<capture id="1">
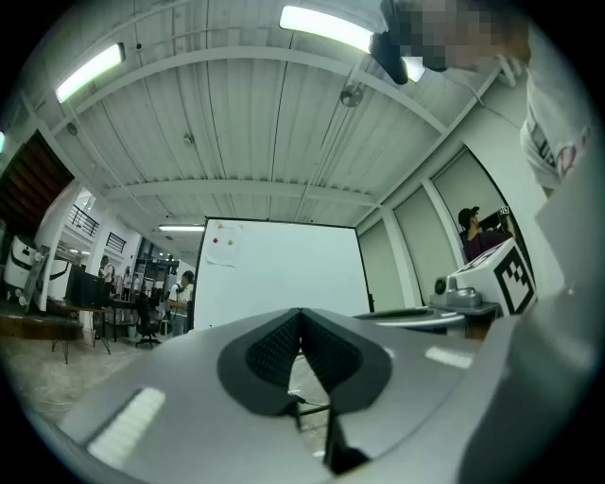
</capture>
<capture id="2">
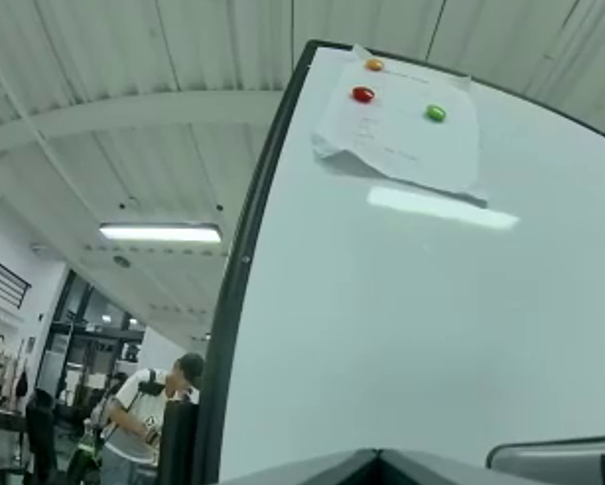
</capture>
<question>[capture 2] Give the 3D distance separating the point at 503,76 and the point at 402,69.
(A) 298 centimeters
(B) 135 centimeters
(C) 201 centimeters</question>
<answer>B</answer>
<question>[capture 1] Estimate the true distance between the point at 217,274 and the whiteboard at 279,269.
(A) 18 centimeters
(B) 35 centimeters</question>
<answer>B</answer>
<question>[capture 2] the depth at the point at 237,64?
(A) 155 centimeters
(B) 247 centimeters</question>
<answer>A</answer>
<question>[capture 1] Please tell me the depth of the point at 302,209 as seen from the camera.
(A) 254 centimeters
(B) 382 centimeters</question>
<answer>A</answer>
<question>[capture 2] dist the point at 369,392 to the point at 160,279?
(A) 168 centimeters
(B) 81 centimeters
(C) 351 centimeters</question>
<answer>C</answer>
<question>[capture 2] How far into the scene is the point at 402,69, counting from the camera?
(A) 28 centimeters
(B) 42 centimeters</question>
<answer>B</answer>
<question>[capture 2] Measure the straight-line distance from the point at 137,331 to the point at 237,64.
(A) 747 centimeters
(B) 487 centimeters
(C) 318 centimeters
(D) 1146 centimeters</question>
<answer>B</answer>
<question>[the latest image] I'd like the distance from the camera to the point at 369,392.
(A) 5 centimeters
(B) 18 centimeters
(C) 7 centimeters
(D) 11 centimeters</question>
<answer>B</answer>
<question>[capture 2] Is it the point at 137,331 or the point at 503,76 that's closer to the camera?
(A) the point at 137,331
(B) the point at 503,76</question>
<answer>B</answer>
